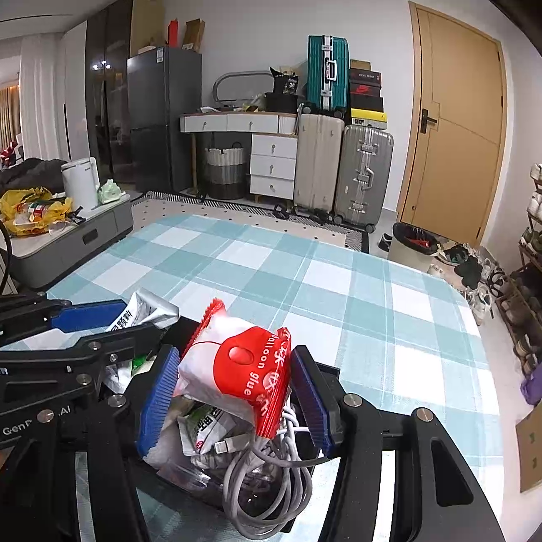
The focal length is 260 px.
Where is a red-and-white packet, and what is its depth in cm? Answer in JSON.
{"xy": [233, 367], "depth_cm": 11.2}
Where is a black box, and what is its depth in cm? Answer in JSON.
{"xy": [358, 100], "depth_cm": 122.9}
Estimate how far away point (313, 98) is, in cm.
130.9
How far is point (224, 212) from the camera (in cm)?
180.4
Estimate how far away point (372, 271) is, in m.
0.41
